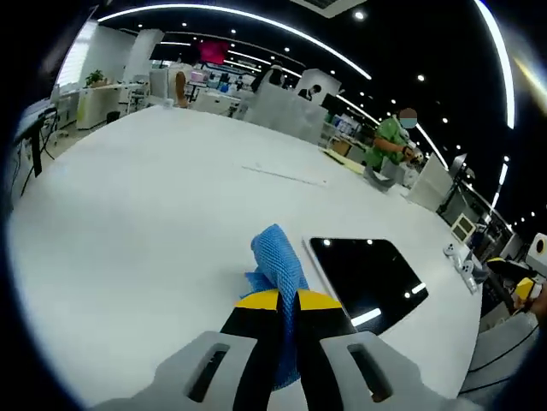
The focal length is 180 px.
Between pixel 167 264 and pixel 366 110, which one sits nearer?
pixel 167 264

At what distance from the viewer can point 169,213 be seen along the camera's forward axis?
0.190m

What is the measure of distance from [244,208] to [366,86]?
599.1 cm

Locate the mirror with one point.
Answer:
(366,275)

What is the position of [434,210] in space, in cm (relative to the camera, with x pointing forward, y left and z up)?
(122.2, -136.4, -0.5)

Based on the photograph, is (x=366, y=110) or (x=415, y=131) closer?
(x=415, y=131)

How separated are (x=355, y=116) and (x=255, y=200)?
641.7 cm

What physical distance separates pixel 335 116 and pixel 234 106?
2501mm

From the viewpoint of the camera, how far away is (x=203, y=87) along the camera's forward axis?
2066 mm

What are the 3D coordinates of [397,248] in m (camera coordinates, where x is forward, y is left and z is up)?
(0.344, -0.257, -0.088)

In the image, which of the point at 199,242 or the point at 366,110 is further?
the point at 366,110

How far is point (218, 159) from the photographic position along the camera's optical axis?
14.19 inches

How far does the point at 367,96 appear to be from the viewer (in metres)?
4.697

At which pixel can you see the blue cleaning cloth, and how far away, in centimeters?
[279,269], 11.4 centimeters

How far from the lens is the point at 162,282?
0.406 feet

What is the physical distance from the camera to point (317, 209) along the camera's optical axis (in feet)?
1.123

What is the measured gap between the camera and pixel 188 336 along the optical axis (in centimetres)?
9.8

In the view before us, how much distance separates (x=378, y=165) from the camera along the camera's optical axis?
1.432 metres

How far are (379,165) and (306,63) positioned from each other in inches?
202.28
